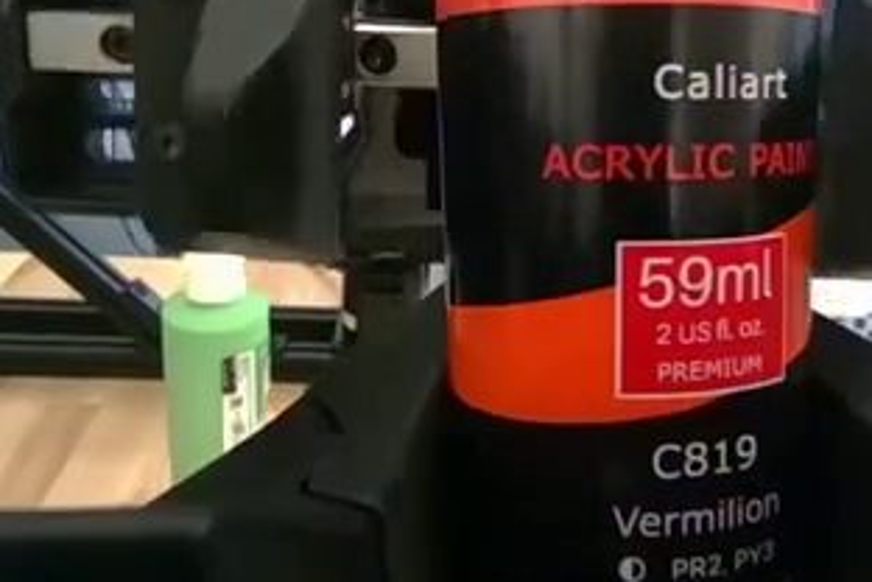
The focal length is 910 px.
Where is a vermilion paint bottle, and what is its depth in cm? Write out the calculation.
Pixel: (619, 205)
Edge pixels: (448, 235), (811, 235)
Size in pixels = 811 - 448 = 363 px
True size ≈ 3.1 cm
Depth = focal length * true size / size in pixels = 910 * 3.1 / 363 = 7.8 cm
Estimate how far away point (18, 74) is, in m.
0.141
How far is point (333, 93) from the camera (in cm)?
11.0
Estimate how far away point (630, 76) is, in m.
0.070
